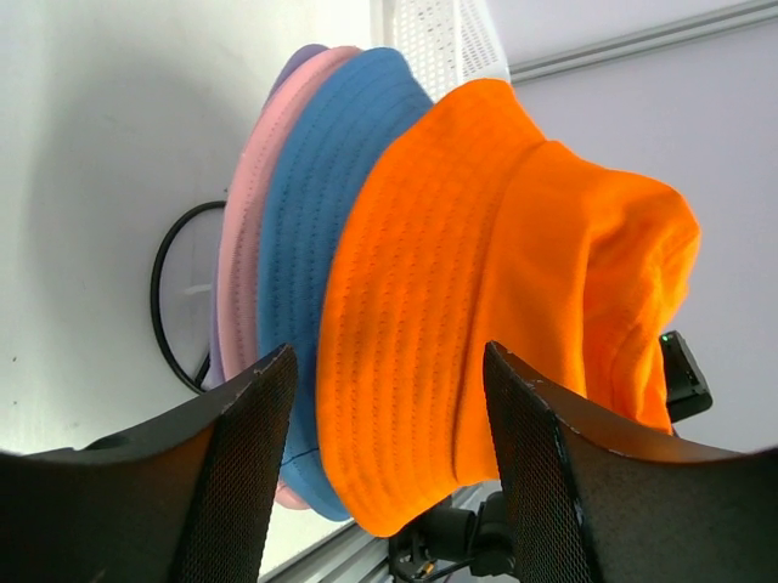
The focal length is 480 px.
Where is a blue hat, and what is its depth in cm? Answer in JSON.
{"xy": [371, 100], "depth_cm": 19.9}
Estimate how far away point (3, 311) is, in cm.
20.6
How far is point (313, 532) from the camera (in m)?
0.404
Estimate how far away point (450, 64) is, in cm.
58.2
